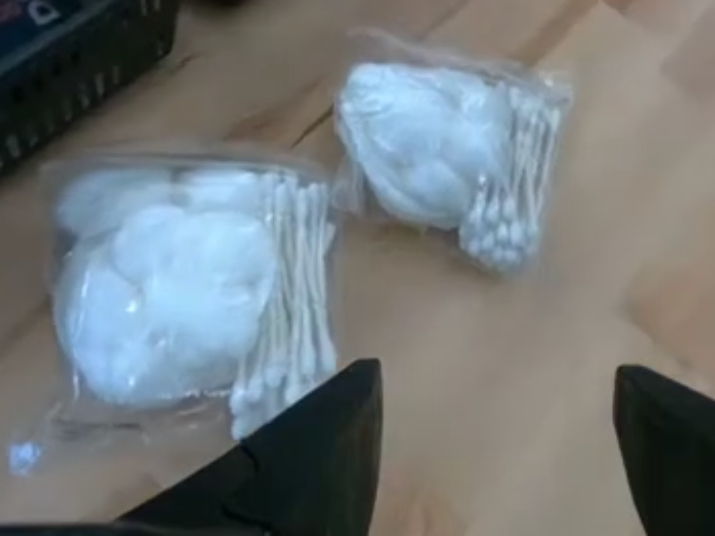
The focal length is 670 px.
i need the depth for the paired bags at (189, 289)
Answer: approximately 0.196 meters
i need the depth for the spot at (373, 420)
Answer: approximately 0.097 meters
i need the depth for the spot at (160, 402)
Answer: approximately 0.187 meters
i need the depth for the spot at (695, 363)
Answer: approximately 0.228 meters
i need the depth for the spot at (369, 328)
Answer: approximately 0.223 meters
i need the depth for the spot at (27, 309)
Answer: approximately 0.216 meters
